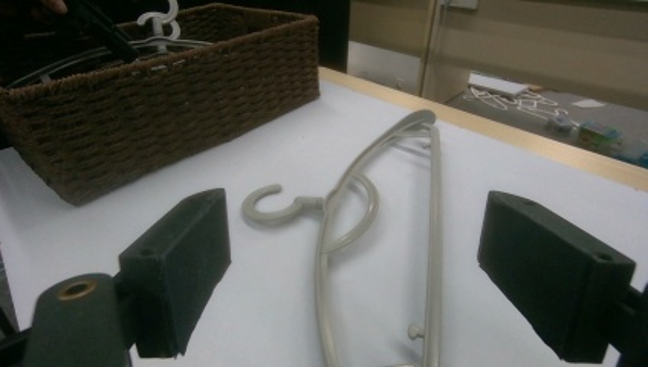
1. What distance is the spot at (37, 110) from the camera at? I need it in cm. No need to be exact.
29 cm from the camera.
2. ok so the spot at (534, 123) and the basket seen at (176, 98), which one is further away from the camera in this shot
The spot at (534, 123), by depth.
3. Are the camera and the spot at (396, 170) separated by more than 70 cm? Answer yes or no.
No.
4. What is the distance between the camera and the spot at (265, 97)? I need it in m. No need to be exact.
That's 0.47 m.
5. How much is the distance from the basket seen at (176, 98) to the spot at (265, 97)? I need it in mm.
Around 128 mm, point to point.
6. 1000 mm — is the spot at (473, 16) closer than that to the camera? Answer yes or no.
No.
